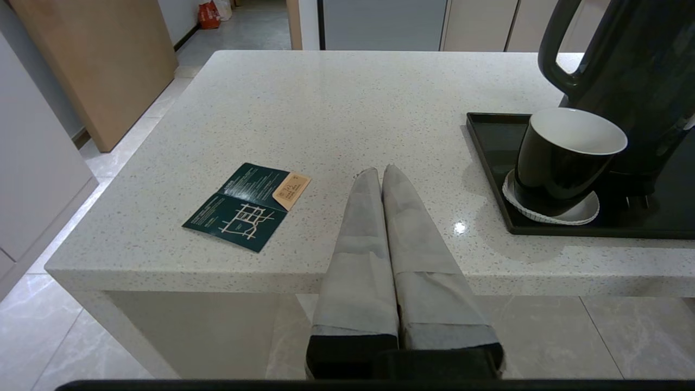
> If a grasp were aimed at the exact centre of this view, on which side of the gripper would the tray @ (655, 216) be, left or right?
Right
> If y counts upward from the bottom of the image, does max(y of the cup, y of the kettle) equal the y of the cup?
No
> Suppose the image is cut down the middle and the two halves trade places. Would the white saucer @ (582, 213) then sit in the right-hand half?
No
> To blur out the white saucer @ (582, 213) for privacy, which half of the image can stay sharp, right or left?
Left
